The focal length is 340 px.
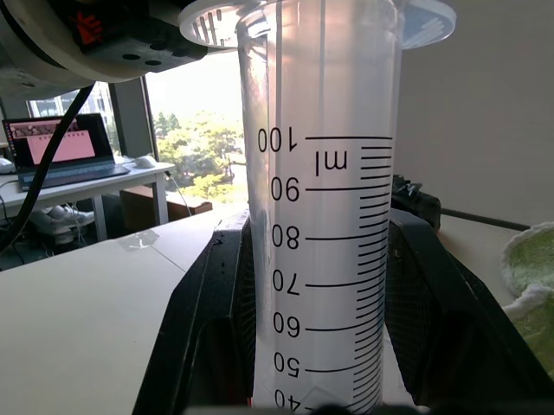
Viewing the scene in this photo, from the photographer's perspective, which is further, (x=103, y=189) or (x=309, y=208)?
(x=103, y=189)

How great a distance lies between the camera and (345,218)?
68mm

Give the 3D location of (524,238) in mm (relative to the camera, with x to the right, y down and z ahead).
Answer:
(270, 34, 370)

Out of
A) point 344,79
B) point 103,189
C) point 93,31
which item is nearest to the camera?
point 344,79

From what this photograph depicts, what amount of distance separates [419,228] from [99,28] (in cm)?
11.0

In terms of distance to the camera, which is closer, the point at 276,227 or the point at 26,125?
the point at 276,227

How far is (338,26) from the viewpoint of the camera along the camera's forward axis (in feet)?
0.203

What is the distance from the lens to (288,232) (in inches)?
2.76

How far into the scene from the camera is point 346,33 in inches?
2.45

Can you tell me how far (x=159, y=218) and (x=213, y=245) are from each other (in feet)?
3.352

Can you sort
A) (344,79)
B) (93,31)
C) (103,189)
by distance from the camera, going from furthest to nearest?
1. (103,189)
2. (93,31)
3. (344,79)

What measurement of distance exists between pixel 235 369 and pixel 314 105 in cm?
5.1

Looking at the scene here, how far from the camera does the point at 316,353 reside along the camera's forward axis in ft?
0.247

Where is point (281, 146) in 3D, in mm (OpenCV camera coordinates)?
(1, -12, 67)

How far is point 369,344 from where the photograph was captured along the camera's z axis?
7.8 centimetres

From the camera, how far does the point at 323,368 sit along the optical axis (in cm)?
7.6

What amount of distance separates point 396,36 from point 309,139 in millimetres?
27

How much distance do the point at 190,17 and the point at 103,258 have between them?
51.4 centimetres

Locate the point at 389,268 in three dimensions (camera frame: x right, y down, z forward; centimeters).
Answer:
(2.7, 1.4, 8.0)

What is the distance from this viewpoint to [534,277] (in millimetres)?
324

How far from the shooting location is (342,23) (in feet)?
0.202

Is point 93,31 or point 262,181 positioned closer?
point 262,181

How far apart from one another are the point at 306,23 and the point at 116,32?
0.072 m
